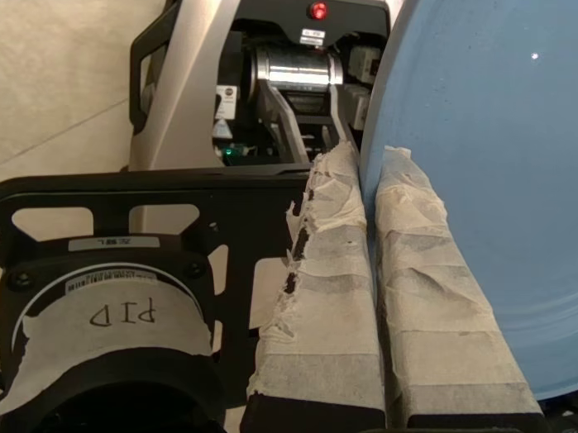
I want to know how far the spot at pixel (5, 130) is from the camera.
Maybe 1.06 metres.

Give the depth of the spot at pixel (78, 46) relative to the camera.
Roughly 1.02 metres.

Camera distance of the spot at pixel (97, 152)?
The camera is 1.13 metres from the spot at pixel (97, 152).

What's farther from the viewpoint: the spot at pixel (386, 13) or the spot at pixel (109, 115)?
Looks like the spot at pixel (109, 115).

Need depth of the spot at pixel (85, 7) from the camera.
0.99 metres, roughly.

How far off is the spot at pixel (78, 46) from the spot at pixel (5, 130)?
Just about 0.22 metres.

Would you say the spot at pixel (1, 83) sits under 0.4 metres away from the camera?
no

